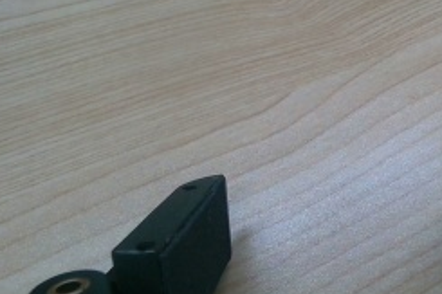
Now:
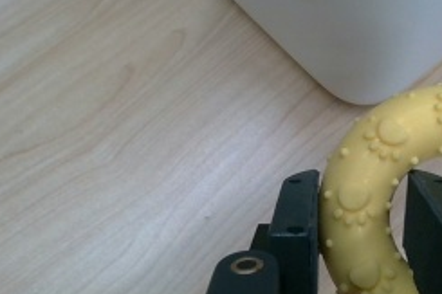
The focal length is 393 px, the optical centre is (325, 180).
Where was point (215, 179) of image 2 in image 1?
[433, 51]
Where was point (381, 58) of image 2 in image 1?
out of view
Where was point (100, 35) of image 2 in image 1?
out of view
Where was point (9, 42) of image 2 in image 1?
out of view
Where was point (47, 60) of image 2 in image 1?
out of view
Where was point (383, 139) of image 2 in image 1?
moved
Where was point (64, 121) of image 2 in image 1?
out of view
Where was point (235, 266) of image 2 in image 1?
on the gripper
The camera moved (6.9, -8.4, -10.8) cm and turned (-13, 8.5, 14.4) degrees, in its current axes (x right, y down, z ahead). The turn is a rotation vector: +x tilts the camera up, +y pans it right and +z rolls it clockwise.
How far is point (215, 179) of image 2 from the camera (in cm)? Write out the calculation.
Same point in image 1: (433, 51)
Lens distortion: small
Without the rotation = (433, 51) rotated by (13, -8.5, -14.4) degrees = (331, -71)
Shift in y = -71 − 179 = -250 px
Pixels from centre = -71 − 180 = -251 px
Depth = (focal length × move down − pixels from centre × move ahead) / shift = (393 × (-8.4) − (-251) × (-10.8)) / (-250) = (-3301.2 − 2710.8) / (-250) = -6012 / (-250) = 24.0 cm
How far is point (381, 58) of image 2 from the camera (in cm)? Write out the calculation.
Same point in image 1: out of view, so can't triangulate
Depth ≈ 19.9 cm
